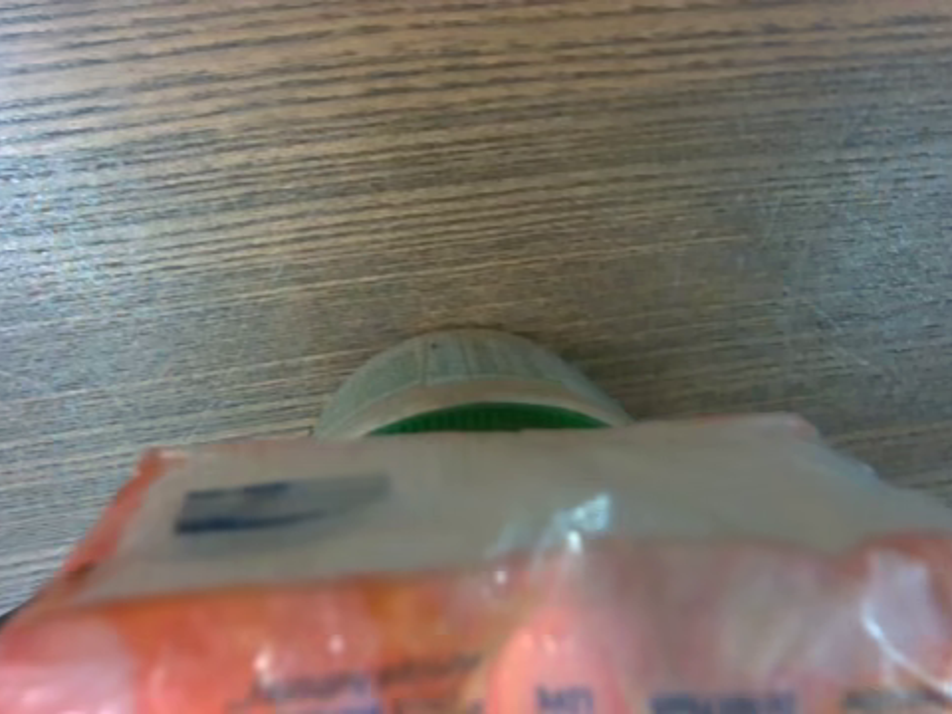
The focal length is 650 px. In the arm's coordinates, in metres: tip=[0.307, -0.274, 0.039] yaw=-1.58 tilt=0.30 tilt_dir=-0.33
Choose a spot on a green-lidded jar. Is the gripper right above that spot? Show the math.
Green-lidded jar: at (461, 379)
Going straight down, the gripper lands at: (474, 472)
Error right in the image ≈ -0.004 m
Error up in the image ≈ 0.027 m
Image right, in the arm's axes = (cos(yaw), sin(yaw)) = (cos(-1.58), sin(-1.58)) = (-0.009, -1.000)
Image up, in the arm's axes = (-sin(yaw), cos(yaw)) = (1.000, -0.009)
Move = error right × image right + error up × image up = -0.004 × (-0.009, -1.000) + 0.027 × (1.000, -0.009) = (0.027, 0.004) m
Target = tip + move = (0.307, -0.274) + (0.027, 0.004) = (0.334, -0.270) m
Length of the move = √(0.027² + 0.004²) = 0.027 m
Lined up (within 0.02 m)? 0.027 ≥ 0.02, so no
